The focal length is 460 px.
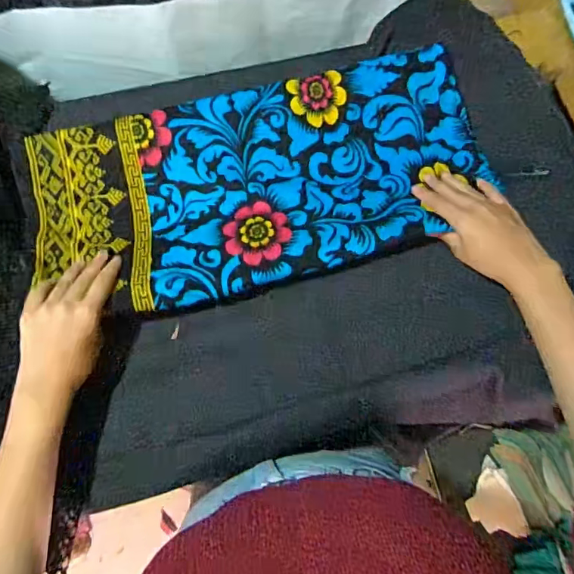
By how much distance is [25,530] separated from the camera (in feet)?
1.285

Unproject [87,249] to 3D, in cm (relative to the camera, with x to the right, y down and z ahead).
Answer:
(-22.0, -4.2, 50.3)

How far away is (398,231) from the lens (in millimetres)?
494

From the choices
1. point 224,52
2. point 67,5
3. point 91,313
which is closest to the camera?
point 91,313

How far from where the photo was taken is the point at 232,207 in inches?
20.98

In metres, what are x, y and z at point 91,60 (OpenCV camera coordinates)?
(-0.327, -0.379, 0.747)

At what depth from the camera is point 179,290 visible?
0.469 metres

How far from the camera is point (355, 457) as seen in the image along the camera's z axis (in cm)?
54.1

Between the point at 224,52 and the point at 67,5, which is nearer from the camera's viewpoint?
the point at 67,5

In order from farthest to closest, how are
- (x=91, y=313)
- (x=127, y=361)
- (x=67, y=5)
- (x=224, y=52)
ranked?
(x=224, y=52) → (x=67, y=5) → (x=127, y=361) → (x=91, y=313)

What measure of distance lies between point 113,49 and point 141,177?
362 mm

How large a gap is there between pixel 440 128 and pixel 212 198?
0.966 ft

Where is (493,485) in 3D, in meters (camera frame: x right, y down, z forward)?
(0.299, 0.286, 0.699)

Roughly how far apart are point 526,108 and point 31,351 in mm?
635

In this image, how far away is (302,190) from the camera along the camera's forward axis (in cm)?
53.9

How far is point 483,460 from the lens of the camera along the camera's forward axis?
71.3cm

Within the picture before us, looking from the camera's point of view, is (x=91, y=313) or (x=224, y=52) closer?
(x=91, y=313)

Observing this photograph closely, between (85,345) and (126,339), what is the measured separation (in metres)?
0.068

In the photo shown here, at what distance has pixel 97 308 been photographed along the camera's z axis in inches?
17.36

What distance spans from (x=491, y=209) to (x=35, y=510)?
508mm

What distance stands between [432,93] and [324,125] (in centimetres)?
14.3

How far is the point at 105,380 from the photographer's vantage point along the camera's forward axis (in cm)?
48.4

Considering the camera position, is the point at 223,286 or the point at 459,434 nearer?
the point at 223,286
